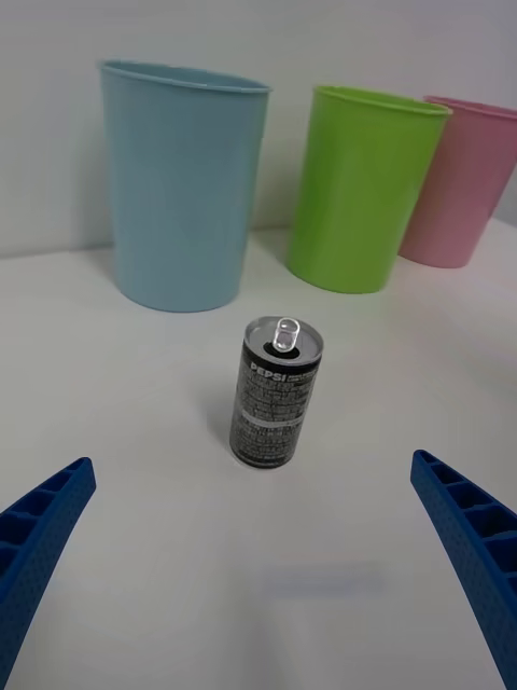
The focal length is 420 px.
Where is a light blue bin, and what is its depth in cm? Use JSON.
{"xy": [183, 166], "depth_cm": 37.7}
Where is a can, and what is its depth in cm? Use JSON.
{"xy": [279, 368], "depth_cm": 25.5}
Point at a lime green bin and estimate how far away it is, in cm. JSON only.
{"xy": [363, 170], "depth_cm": 47.3}
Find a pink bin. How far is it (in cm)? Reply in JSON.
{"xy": [476, 154], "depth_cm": 57.4}
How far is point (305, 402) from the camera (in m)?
0.284
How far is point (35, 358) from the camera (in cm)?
38.0
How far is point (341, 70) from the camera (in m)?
0.595
